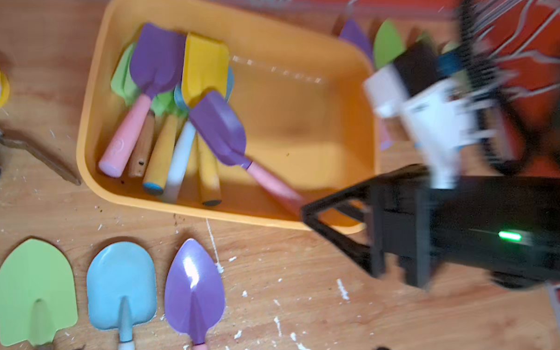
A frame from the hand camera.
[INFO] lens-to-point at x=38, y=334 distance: 28.0 cm.
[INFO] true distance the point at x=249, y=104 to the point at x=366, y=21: 30.3 cm.
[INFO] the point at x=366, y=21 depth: 61.4 cm.
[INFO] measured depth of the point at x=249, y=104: 45.3 cm.
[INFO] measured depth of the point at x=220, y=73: 41.3 cm.
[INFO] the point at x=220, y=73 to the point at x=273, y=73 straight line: 9.3 cm.
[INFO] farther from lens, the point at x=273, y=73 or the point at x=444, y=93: The point at x=273, y=73.
